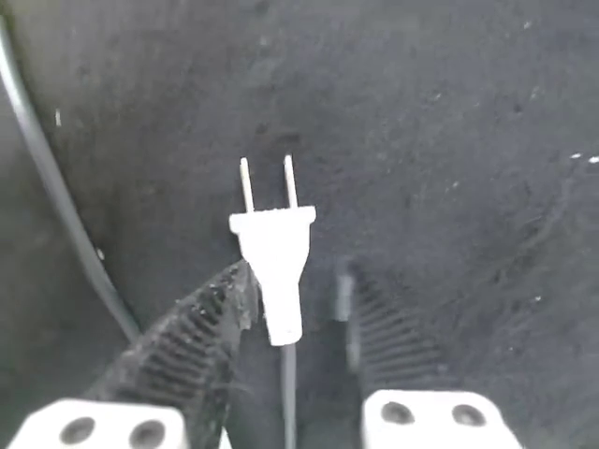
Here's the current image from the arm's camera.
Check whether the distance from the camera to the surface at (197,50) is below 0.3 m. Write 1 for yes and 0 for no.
1

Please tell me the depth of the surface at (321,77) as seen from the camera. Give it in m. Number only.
0.121

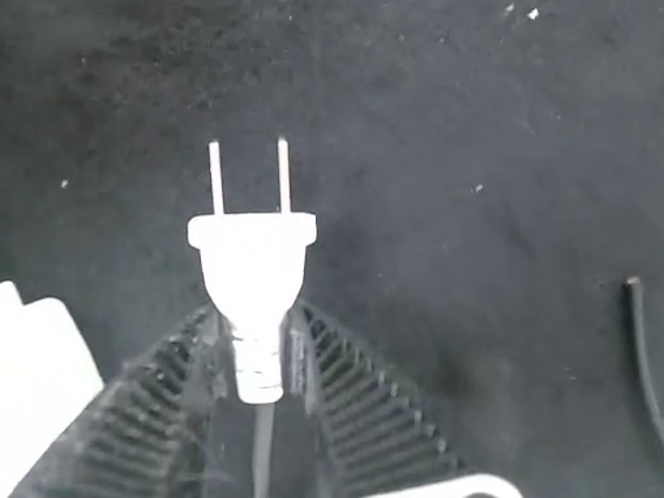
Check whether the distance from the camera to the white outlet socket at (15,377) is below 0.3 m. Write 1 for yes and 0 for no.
1

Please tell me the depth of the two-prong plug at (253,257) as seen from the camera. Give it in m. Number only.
0.112

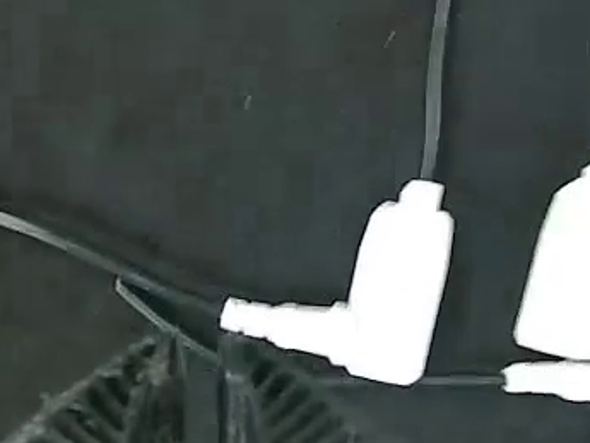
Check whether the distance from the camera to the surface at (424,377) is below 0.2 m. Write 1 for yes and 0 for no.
0

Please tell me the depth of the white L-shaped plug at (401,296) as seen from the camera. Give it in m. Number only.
0.227

